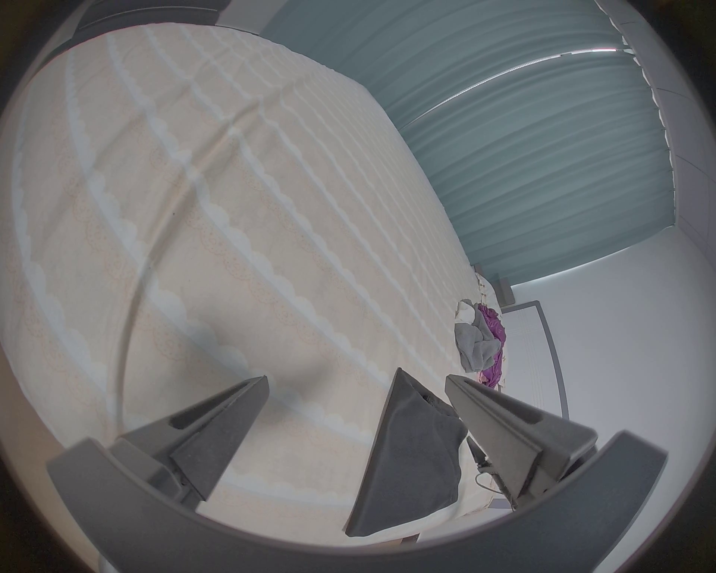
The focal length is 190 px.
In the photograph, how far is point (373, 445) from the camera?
194 millimetres

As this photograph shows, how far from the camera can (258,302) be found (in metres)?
0.149

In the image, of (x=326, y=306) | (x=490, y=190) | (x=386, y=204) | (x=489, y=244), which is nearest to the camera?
(x=326, y=306)

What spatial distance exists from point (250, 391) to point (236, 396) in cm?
1.0

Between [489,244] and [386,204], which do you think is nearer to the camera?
[386,204]

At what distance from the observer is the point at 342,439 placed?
0.543 feet

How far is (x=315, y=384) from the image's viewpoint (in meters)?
0.166

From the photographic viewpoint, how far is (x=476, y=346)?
0.515 m

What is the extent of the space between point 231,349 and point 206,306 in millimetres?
36

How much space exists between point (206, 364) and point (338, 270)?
0.167 m

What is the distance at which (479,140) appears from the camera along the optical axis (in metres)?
0.992

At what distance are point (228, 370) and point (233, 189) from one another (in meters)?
0.158

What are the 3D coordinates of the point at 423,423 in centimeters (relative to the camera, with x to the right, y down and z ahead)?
(10.4, 21.4, 25.6)

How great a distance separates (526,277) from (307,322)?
2.123 meters

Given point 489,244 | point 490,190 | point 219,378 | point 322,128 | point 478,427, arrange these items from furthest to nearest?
point 489,244
point 490,190
point 322,128
point 219,378
point 478,427

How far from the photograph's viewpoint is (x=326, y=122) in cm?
32.0

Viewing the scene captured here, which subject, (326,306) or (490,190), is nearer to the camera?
(326,306)

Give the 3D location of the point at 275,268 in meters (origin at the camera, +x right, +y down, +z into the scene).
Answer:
(-0.076, -0.017, 0.170)

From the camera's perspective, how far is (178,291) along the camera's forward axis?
104 mm

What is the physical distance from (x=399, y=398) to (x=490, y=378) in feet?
2.250

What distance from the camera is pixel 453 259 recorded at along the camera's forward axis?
819mm

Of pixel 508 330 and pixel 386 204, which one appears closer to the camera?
pixel 386 204

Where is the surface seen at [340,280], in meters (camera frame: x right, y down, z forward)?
(-0.021, -0.008, 0.231)
